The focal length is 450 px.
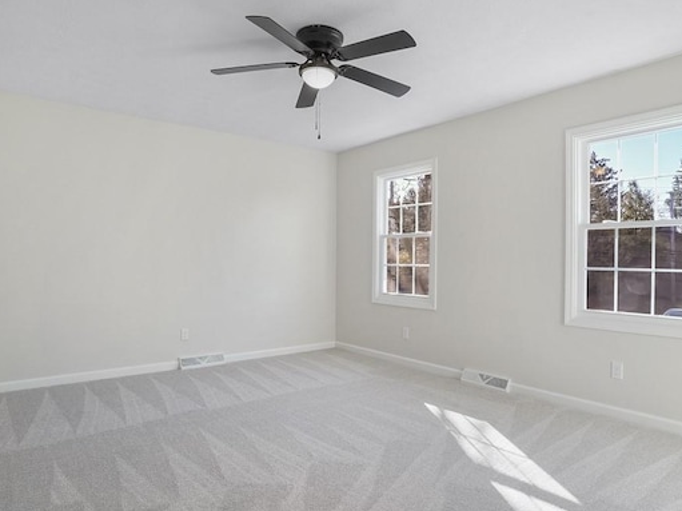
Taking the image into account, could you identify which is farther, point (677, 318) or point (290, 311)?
point (290, 311)

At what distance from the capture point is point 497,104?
4.15 m

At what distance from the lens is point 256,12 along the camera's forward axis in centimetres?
264

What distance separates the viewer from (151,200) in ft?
15.6

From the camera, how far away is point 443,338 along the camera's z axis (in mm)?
4696

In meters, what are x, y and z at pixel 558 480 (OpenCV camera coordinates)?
(1.19, 1.24, 2.45)

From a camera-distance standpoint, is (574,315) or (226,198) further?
(226,198)

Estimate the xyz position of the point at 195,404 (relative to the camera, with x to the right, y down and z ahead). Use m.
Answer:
(-1.19, 1.22, 3.72)

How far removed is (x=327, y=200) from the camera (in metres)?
6.12

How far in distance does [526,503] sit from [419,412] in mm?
1333

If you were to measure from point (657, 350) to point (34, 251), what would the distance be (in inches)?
204

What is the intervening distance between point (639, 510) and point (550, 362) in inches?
67.0

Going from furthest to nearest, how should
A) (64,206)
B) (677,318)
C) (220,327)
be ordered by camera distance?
(220,327) > (64,206) > (677,318)

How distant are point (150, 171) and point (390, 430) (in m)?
3.52

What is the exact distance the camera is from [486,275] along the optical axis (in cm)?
432

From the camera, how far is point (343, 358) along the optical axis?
545cm

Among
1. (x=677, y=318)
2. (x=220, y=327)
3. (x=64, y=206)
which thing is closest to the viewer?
(x=677, y=318)

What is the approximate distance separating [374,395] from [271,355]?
191 centimetres

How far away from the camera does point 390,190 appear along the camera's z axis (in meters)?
5.58

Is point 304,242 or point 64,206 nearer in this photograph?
point 64,206

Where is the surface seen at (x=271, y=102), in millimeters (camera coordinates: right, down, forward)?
(-633, -1404, 4155)

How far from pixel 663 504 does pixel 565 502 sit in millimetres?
489

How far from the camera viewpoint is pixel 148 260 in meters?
4.74
